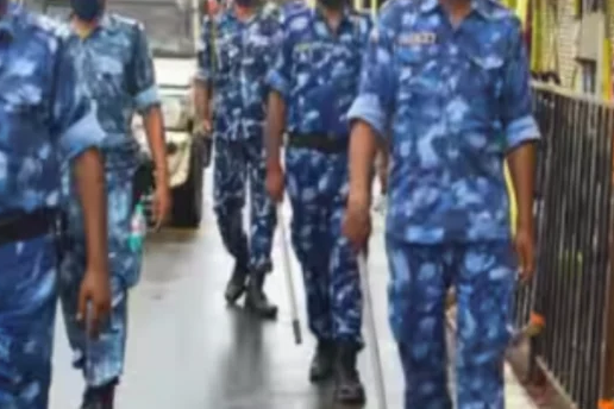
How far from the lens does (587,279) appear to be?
7743mm

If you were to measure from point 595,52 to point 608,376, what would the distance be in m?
12.9

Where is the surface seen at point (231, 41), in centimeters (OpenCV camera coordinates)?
(-46, -99, 1173)

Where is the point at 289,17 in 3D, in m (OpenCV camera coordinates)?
(-0.08, -0.85, 8.80)

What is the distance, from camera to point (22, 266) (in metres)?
5.36

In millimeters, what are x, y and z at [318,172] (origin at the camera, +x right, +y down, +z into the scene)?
(51, -144, 8838)

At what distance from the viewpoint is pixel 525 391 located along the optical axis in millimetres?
8705

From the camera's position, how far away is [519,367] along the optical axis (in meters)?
9.31

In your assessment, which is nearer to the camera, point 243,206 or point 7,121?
point 7,121

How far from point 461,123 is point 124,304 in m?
2.17

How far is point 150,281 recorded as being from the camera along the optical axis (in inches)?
505

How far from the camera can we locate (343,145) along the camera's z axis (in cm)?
878

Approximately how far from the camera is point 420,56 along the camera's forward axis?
6189 mm

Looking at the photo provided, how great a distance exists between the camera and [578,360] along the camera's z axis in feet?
25.5

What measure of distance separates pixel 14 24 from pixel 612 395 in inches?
114

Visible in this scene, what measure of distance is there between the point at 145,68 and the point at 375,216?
8.57m

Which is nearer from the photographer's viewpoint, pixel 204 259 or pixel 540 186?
pixel 540 186

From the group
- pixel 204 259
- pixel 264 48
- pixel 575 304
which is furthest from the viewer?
pixel 204 259

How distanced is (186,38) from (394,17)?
1188 centimetres

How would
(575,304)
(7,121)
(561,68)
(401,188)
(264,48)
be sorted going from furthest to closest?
1. (561,68)
2. (264,48)
3. (575,304)
4. (401,188)
5. (7,121)

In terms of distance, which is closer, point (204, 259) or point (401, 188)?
point (401, 188)

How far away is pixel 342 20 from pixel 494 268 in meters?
2.81

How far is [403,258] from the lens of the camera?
6.29 metres
